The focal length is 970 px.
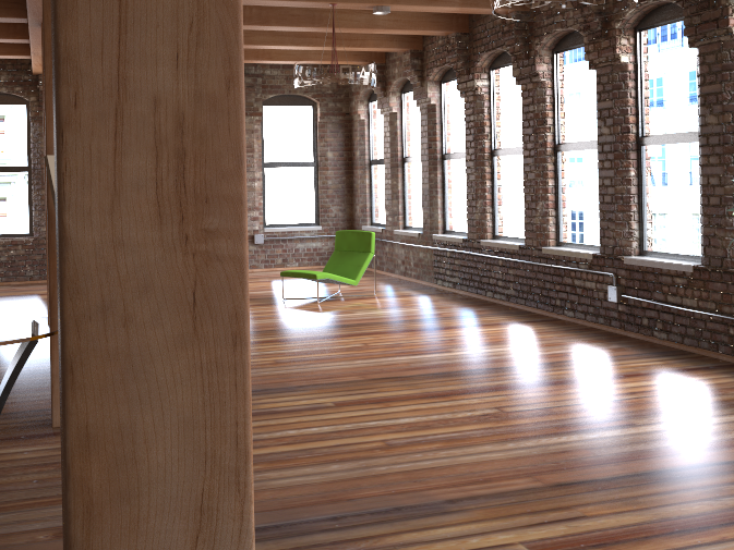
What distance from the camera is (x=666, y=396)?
20.2ft

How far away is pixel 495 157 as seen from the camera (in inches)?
438

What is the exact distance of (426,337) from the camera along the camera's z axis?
342 inches

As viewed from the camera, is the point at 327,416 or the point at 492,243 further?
the point at 492,243

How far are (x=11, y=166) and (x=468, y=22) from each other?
7379 millimetres

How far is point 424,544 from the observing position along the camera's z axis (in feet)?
12.6

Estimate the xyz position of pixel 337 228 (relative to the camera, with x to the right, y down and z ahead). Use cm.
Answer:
(-48, -77, 1586)

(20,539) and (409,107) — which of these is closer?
(20,539)

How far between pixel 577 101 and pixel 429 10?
5.75 ft

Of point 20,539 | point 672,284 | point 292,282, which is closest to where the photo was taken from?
point 20,539

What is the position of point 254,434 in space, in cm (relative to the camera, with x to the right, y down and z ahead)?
(-63, 88, 552)

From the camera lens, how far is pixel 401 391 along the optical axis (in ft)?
21.4

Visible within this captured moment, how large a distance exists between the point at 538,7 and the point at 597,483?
8.64 ft

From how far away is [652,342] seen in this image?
320 inches

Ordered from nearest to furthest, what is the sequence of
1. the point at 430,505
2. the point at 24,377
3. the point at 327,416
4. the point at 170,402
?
the point at 170,402
the point at 430,505
the point at 327,416
the point at 24,377

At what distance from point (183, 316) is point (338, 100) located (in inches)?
566

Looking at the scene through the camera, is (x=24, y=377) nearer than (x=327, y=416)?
No

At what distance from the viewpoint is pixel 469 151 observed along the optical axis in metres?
11.4

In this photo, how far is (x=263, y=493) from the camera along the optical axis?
176 inches

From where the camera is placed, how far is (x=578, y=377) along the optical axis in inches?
268

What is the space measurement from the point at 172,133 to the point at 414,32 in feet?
32.4

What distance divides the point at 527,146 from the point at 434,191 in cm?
275

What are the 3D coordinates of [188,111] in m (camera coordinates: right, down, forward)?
(-0.28, -0.26, 1.52)
